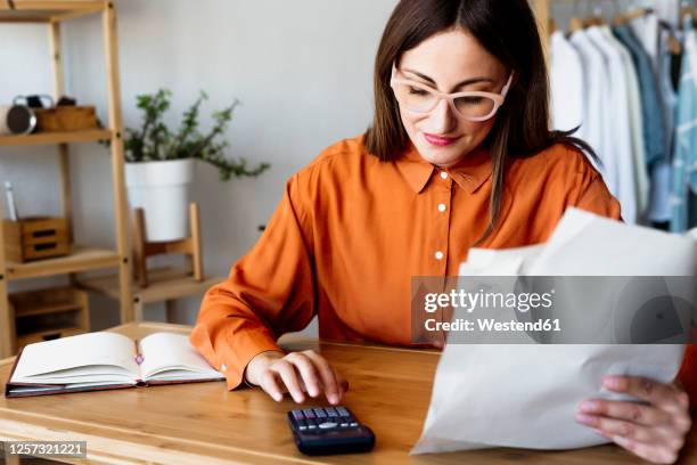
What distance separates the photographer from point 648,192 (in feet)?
11.8

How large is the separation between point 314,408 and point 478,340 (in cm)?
29

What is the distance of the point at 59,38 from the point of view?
320cm

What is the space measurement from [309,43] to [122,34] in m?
0.70

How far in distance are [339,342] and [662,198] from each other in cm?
231

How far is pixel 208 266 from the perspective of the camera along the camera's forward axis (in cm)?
357

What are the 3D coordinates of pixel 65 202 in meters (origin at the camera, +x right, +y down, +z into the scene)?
(-0.93, -0.10, 3.21)

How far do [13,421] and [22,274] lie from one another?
1.65 meters

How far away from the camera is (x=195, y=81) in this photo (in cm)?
345

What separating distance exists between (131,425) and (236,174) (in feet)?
7.12

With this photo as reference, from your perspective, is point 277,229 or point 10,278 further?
point 10,278

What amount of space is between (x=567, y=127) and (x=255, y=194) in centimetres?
116

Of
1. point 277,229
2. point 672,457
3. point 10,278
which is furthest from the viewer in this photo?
point 10,278

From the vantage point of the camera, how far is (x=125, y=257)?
301cm

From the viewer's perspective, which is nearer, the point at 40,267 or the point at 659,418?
the point at 659,418

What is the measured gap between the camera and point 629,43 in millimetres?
3527

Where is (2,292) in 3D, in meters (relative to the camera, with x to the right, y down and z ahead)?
(-0.97, 0.17, 2.73)

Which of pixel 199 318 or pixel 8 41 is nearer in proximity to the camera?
pixel 199 318

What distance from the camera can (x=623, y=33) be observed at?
3.57 meters

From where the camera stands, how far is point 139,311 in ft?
9.98

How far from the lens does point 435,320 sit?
5.55 feet

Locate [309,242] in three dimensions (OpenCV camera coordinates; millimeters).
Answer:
(-69, 17, 1720)

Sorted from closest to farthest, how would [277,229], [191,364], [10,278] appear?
[191,364], [277,229], [10,278]
